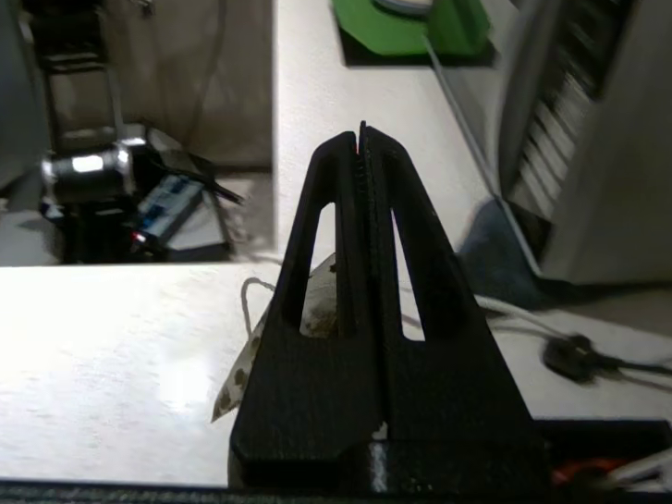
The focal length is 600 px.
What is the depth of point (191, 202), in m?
1.487
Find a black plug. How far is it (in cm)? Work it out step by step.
Position in the image: (572, 359)
Edge pixels: (547, 343), (603, 371)
Apparent size = sqrt((603 - 547)^2 + (371 - 343)^2) = 63 px
True size ≈ 4.9 cm
Distance = focal length * true size / apparent size = 600 * 4.9 / 63 = 46.7 cm
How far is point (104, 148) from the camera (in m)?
1.330
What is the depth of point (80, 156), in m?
1.313
